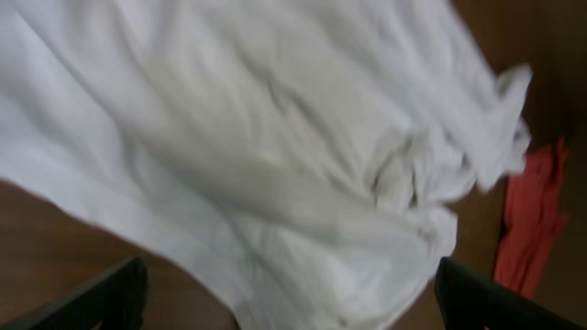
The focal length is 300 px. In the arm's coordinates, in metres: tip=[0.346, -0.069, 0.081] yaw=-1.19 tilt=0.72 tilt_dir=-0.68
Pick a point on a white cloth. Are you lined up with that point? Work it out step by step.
White cloth: pixel (321, 110)
Going straight down, the gripper lands at: (189, 205)
Offset right in the picture ≈ 0.101 m
Offset up in the picture ≈ 0.059 m
Picture right, in the arm's axes = (cos(yaw), sin(yaw)) = (cos(-1.19), sin(-1.19)) = (0.372, -0.928)
Picture up, in the arm's axes = (-sin(yaw), cos(yaw)) = (0.928, 0.372)
Move = offset right · picture right + offset up · picture up = 0.101 · (0.372, -0.928) + 0.059 · (0.928, 0.372) = (0.092, -0.072) m
Goal = tip + move = (0.346, -0.069) + (0.092, -0.072) = (0.438, -0.141) m
Distance to move = √(0.092² + (-0.072)²) = 0.117 m
Lined up (within 0.02 m)? 0.117 ≥ 0.02, so no
